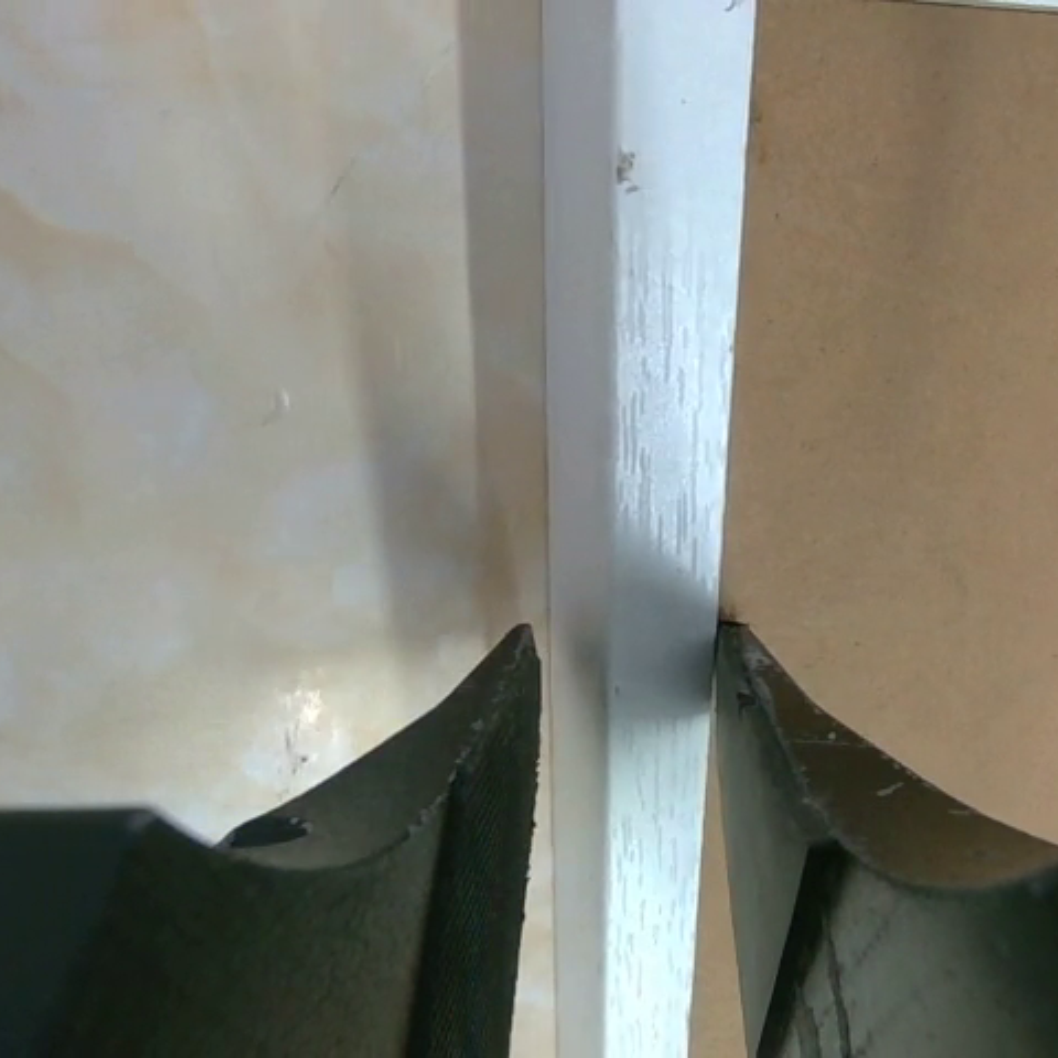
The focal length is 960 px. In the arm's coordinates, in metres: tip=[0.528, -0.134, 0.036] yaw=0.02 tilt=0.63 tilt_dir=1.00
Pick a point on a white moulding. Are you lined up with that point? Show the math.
White moulding: pixel (642, 56)
Where the gripper would land, going straight down: (628, 652)
Error right in the image ~ -0.003 m
Error up in the image ~ 0.083 m
Image right, in the arm's axes = (cos(yaw), sin(yaw)) = (cos(0.02), sin(0.02)) = (1.000, 0.020)
Image up, in the arm's axes = (-sin(yaw), cos(yaw)) = (-0.020, 1.000)
Move = error right * image right + error up * image up = -0.003 * (1.000, 0.020) + 0.083 * (-0.020, 1.000) = (-0.005, 0.083) m
New position = tip + move = (0.528, -0.134) + (-0.005, 0.083) = (0.523, -0.051) m
Distance to move = sqrt((-0.005)**2 + 0.083**2) = 0.083 m
Lined up (within 0.02 m)? 0.083 >= 0.02, so no
